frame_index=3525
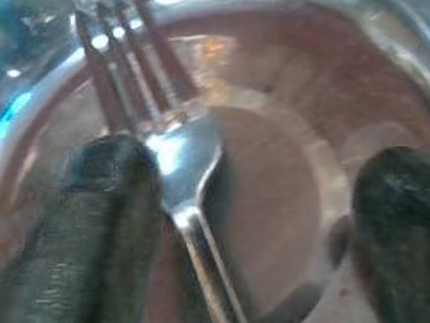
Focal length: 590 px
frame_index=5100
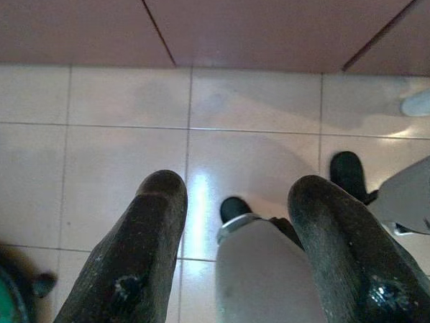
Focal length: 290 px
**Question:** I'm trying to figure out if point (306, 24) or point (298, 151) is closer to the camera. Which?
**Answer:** point (306, 24)

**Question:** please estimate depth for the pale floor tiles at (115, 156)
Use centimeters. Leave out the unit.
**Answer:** 66.9

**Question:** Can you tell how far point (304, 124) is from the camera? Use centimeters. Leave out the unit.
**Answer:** 63.7

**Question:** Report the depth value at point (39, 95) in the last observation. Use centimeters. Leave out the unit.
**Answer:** 68.7

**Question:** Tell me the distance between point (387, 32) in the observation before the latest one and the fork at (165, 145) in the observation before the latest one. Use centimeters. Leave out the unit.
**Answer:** 5.8

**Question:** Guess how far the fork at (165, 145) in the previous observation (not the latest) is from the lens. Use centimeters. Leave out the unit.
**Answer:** 14.3

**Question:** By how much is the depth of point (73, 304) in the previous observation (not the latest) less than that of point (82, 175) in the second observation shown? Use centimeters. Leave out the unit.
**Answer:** 61.3

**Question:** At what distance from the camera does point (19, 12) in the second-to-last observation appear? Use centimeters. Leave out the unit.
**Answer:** 14.1

